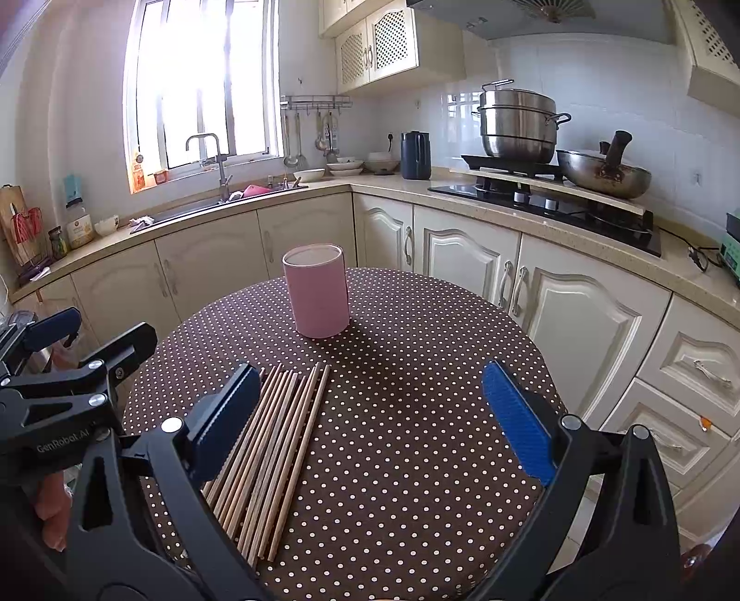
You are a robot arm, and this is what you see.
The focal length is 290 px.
Q1. Tell me how far into the scene pixel x=354, y=193 sits, measured from the camera.
[A] 178.6 inches
[B] 48.9 inches
[C] 93.4 inches
[D] 341.3 inches
A1. [B] 48.9 inches

Q2. What distance is pixel x=331, y=206 from the camera at?
[A] 204.9 inches
[B] 48.0 inches
[C] 23.2 inches
[D] 99.2 inches
A2. [B] 48.0 inches

Q3. Distance of pixel x=512, y=390 from camera < 8.5 inches?
[A] Yes
[B] No
A3. [A] Yes

Q4. What's the depth to pixel x=250, y=444?
[A] 5.3 inches
[B] 3.1 inches
[C] 9.2 inches
A4. [C] 9.2 inches

Q5. Would pixel x=477, y=350 be more than 11 inches from the camera in this shot?
[A] No
[B] Yes
A5. [B] Yes

Q6. Distance between pixel x=465, y=275 and pixel x=477, y=350 please
[A] 33.3 inches
[B] 20.8 inches
A6. [B] 20.8 inches

Q7. In this picture, how far from the camera is pixel x=147, y=225?
[A] 92.9 inches
[B] 61.0 inches
[C] 141.5 inches
[D] 40.0 inches
A7. [D] 40.0 inches

Q8. Straight-line distance, pixel x=354, y=193 to pixel x=331, y=206?
[A] 4.8 inches
[B] 0.6 inches
[C] 2.4 inches
[D] 1.2 inches
A8. [A] 4.8 inches

